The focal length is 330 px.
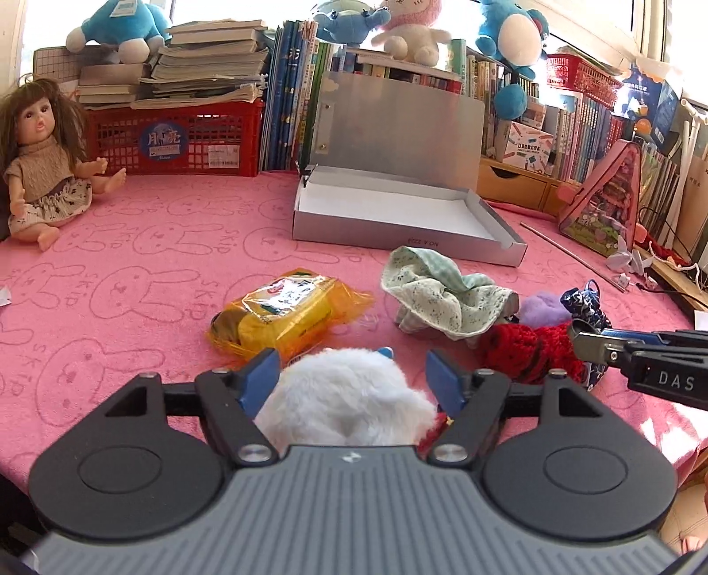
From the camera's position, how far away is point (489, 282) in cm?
25.1

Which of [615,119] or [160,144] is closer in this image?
[160,144]

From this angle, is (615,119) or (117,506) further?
(615,119)

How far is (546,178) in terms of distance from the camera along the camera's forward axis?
62.4cm

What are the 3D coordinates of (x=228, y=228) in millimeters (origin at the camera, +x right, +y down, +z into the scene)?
(-149, -60, 374)

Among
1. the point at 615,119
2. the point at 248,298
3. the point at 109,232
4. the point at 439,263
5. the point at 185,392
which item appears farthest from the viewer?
the point at 615,119

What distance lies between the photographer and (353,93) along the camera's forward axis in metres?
0.530

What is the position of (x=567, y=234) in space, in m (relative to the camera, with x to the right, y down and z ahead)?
(0.437, -0.088, 0.571)

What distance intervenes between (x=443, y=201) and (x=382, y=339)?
391mm

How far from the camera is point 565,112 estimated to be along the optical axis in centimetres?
56.0

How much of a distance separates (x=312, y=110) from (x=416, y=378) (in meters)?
0.503

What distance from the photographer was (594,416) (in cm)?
6.6

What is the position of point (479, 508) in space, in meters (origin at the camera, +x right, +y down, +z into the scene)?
(0.021, 0.039, 0.043)

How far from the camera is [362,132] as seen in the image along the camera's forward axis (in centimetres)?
55.6

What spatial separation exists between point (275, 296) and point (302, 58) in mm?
480

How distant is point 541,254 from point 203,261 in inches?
18.86

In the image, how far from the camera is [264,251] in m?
0.339

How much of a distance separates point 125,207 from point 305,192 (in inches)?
10.96

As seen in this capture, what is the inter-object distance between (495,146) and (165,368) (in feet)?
2.358

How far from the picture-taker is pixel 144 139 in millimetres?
495

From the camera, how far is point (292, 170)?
0.589 m

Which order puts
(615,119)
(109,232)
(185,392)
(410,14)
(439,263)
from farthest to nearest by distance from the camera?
(615,119) → (410,14) → (109,232) → (439,263) → (185,392)

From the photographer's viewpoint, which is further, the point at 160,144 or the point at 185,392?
the point at 160,144
